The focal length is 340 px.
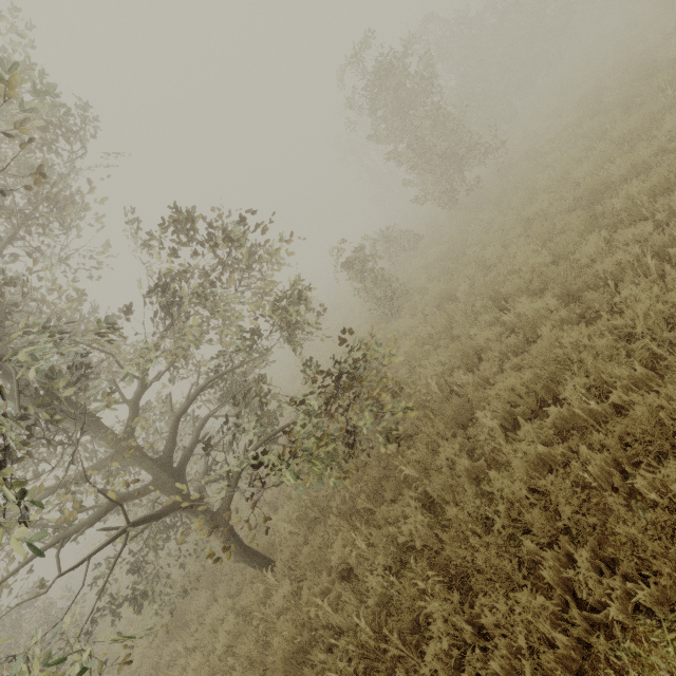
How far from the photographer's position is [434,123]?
11.8 m

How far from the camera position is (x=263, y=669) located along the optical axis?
195 inches

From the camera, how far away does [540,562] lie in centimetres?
336

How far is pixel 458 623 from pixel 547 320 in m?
4.26

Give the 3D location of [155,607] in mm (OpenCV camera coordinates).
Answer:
(-3586, 5311, 6652)

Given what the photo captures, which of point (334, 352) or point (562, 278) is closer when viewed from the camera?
point (562, 278)

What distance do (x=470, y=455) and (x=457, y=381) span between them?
4.83ft

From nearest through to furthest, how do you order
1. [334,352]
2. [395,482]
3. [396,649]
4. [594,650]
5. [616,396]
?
[594,650] < [396,649] < [616,396] < [395,482] < [334,352]

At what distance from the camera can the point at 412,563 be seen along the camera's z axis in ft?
12.0

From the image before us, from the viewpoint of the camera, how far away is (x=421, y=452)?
5.02 meters

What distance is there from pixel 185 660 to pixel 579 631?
7.57 meters

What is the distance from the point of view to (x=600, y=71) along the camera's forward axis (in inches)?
481

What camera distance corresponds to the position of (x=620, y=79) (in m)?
10.0

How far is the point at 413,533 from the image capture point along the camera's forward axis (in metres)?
4.37

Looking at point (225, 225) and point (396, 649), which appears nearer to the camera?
point (396, 649)

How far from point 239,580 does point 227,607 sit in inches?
19.6

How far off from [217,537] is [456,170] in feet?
47.2

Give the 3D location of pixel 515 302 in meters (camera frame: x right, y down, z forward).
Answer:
(3.38, -0.67, 6.41)

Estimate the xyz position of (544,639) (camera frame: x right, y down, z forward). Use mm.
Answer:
(1708, 2494, 2795)

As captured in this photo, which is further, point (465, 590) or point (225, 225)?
point (225, 225)

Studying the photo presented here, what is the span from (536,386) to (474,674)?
3180 millimetres

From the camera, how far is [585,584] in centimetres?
277

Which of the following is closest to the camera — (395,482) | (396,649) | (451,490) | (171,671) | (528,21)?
(396,649)
